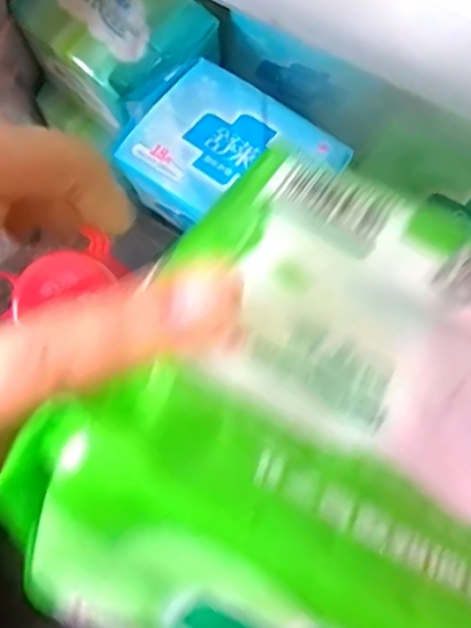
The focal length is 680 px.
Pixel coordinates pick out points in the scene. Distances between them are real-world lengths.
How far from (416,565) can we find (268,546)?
0.076 ft

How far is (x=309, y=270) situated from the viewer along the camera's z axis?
147 mm

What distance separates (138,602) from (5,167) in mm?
96

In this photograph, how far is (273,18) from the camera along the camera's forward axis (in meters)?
0.244

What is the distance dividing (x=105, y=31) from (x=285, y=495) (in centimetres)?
28.3

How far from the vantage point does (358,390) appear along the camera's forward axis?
0.431ft

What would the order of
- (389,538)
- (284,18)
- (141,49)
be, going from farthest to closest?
(141,49) > (284,18) > (389,538)

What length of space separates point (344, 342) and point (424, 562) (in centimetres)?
4.3

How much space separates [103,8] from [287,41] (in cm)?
9.4

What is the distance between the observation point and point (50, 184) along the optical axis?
0.473 feet

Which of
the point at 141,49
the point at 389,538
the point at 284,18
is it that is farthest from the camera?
the point at 141,49

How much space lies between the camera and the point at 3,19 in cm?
33.8

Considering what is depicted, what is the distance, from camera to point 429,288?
159mm

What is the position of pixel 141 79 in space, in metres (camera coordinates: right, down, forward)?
(-0.046, -0.115, 0.327)

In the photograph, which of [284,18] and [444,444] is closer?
[444,444]

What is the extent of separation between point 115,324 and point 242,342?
0.078 ft

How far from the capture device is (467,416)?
13.3 centimetres

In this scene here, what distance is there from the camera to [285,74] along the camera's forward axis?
14.49 inches

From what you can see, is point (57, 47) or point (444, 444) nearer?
point (444, 444)

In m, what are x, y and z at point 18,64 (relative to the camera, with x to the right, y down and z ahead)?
(-0.122, -0.141, 0.372)

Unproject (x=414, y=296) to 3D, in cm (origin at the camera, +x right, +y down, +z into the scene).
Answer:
(4.0, -0.4, 15.5)

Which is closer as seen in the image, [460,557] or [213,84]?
[460,557]

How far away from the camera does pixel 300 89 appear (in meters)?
0.374
